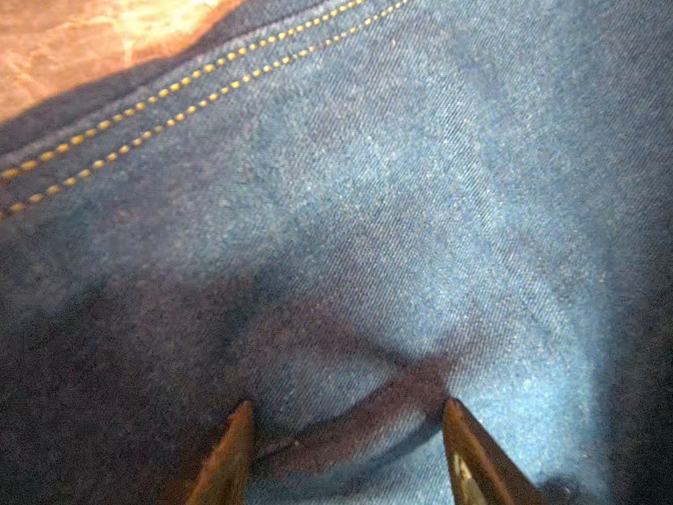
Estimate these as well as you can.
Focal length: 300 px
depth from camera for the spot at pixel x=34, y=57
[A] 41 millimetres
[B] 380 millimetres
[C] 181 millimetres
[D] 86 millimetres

[D]

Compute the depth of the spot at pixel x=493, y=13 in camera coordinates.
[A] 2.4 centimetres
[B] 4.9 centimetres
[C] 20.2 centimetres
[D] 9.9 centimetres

[D]

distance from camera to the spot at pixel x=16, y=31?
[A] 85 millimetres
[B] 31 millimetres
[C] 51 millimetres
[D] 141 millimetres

[A]

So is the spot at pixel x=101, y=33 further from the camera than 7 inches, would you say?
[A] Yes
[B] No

[B]

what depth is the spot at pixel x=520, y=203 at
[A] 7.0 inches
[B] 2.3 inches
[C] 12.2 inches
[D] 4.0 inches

[D]

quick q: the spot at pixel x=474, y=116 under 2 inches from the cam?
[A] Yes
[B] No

[B]

